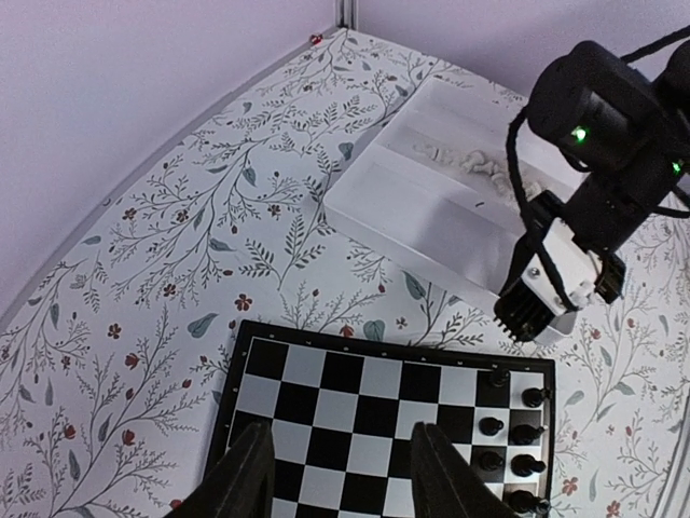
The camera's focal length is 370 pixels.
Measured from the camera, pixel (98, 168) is 394 mm away.
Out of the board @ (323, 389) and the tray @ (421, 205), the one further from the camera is the tray.
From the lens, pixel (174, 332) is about 318 mm away.
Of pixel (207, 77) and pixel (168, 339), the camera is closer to pixel (168, 339).
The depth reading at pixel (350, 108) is 469 mm.
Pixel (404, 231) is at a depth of 369 mm.
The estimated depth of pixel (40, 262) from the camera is 367 mm.
